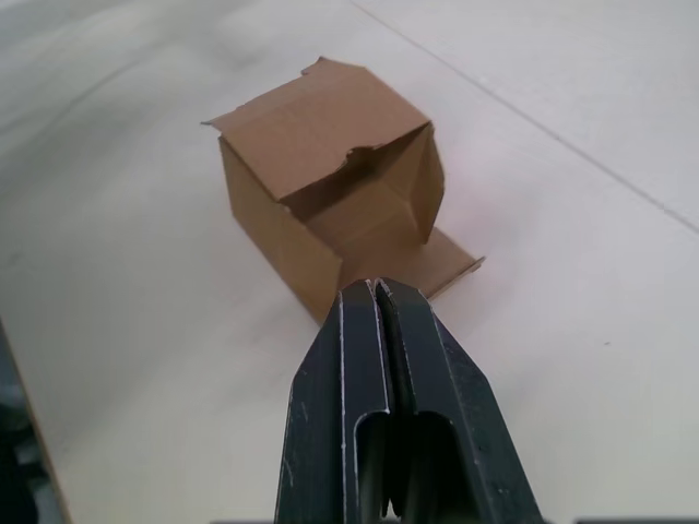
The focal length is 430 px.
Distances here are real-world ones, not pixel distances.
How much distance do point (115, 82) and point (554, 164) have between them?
13.91 inches

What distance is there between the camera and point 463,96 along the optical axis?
33.7 cm

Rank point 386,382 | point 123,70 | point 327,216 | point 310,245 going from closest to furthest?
point 386,382 → point 310,245 → point 327,216 → point 123,70

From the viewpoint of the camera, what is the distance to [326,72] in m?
0.255

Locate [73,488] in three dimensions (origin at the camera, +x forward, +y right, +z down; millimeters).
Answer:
(190, -124, 102)

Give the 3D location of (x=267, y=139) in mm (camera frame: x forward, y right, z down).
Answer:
(224, -43, -63)

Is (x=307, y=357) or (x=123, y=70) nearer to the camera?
(x=307, y=357)

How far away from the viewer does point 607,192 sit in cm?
27.7

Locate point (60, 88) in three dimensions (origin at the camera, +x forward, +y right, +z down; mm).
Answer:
(351, -240, -143)

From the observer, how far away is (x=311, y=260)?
0.208 m

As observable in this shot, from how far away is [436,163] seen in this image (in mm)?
228

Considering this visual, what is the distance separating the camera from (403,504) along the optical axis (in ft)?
0.215

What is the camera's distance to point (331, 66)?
0.259 m

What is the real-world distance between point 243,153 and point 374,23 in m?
0.260

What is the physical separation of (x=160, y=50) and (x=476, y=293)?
0.348 meters

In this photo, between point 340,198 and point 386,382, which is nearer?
point 386,382

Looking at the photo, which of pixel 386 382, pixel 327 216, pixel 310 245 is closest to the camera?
pixel 386 382

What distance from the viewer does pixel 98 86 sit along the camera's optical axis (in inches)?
13.84

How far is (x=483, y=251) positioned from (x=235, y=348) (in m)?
0.150

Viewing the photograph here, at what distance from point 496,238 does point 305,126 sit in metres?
0.130

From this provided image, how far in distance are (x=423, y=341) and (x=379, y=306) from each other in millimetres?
13

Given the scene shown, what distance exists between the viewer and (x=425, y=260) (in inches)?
9.83

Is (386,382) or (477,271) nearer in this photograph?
(386,382)
